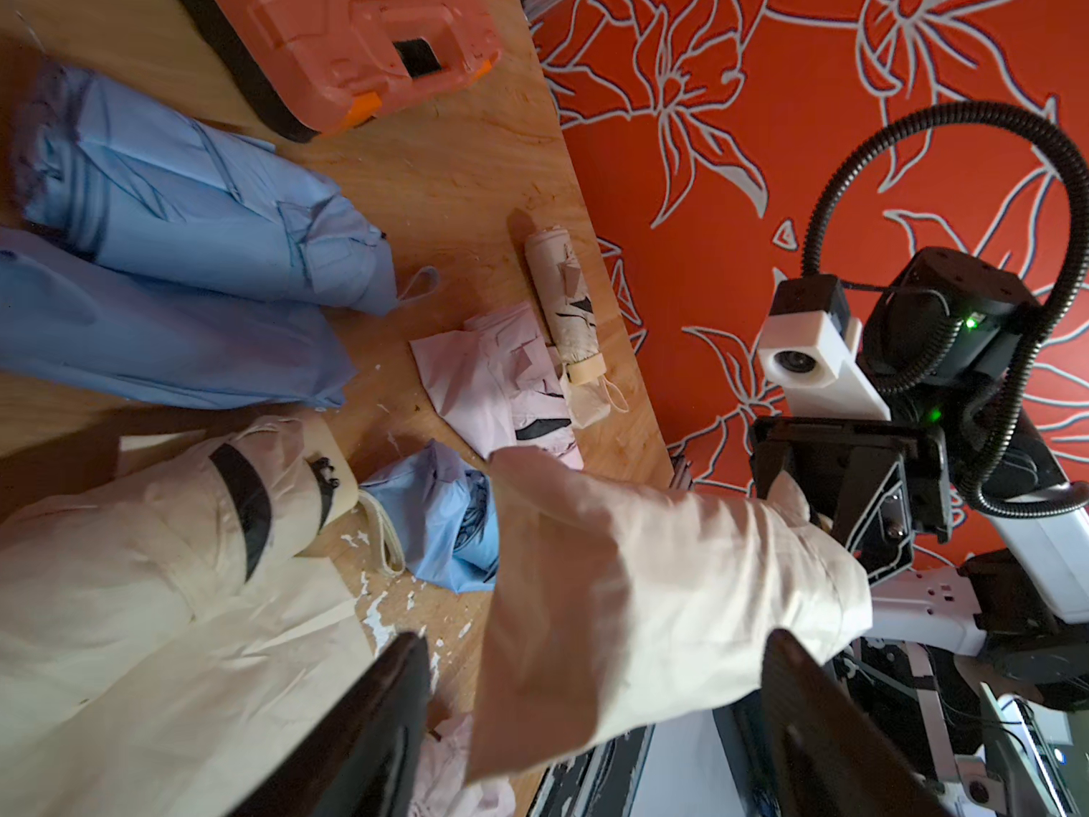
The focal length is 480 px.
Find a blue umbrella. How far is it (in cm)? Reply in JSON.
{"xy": [178, 201], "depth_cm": 20.1}
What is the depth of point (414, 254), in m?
0.380
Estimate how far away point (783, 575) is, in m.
0.159
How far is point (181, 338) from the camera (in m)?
0.190
